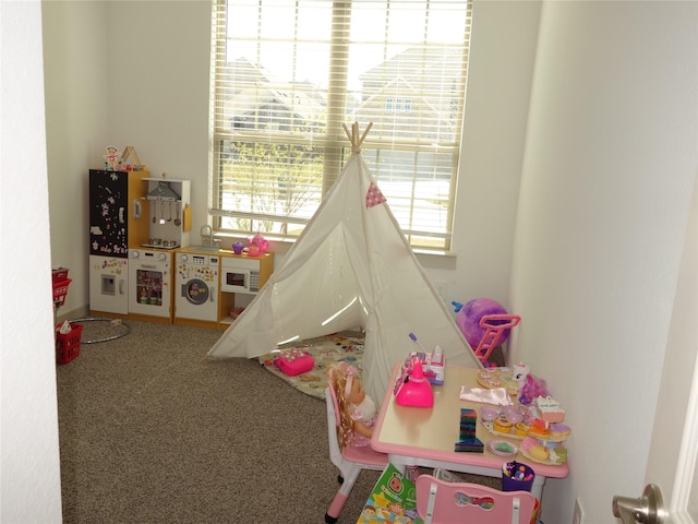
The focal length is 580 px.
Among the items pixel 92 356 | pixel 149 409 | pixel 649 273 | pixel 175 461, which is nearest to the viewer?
pixel 649 273

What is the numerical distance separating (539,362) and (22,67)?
7.96 feet

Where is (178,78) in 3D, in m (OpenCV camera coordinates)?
(-1.42, -1.53, 4.85)

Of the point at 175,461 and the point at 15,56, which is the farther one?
the point at 175,461

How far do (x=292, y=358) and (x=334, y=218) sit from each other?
982mm

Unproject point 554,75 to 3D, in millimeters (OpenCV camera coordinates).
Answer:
(1094, -990, 3096)

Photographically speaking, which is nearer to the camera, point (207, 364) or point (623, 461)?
point (623, 461)

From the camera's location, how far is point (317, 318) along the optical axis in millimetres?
4324

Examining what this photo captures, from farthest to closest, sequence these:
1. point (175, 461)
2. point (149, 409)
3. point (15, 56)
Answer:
point (149, 409) → point (175, 461) → point (15, 56)

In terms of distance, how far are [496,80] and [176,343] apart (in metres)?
3.11

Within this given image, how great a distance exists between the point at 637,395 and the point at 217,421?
2331 millimetres

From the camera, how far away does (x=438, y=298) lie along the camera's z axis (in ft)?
11.4

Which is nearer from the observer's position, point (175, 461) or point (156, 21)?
point (175, 461)

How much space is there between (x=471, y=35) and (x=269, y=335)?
2693mm

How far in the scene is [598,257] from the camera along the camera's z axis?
1781 millimetres

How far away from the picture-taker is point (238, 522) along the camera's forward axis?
7.46ft

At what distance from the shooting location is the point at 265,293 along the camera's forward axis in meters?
3.73

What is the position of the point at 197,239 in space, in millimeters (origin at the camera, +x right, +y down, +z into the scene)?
(-1310, -194, 5043)

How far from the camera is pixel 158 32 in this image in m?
4.81

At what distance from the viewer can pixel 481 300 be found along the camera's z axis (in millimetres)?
4059

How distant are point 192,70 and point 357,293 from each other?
2.31m

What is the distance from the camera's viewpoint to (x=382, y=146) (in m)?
4.73

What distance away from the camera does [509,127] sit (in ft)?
14.6
